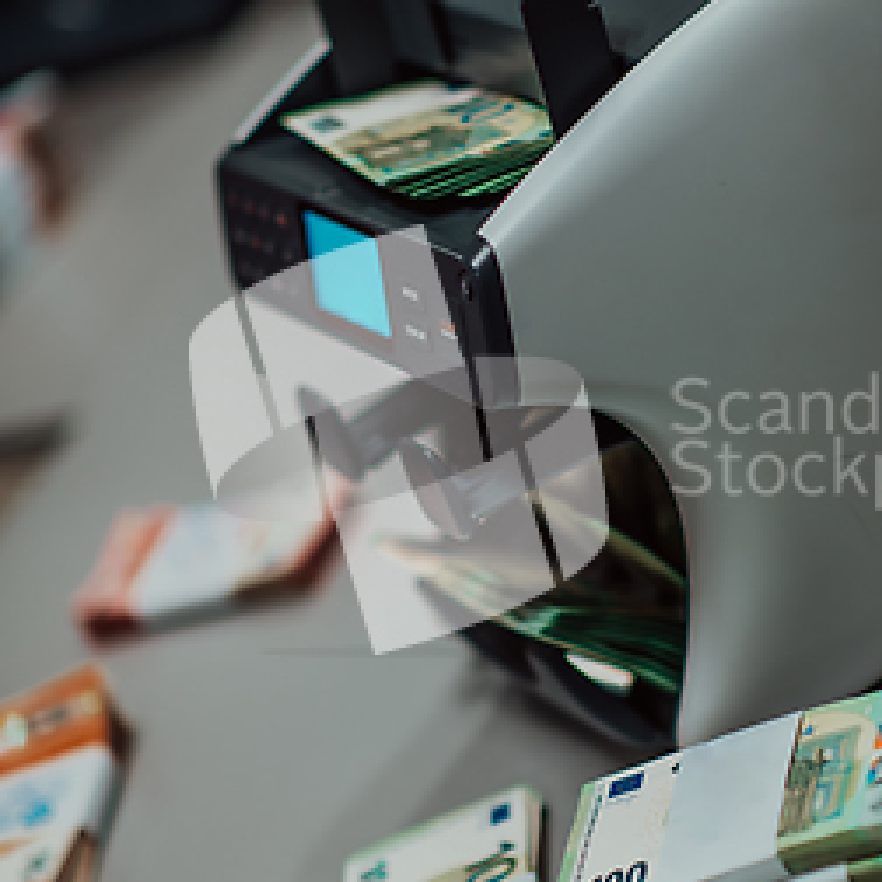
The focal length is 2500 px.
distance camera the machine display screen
about 91.6 centimeters
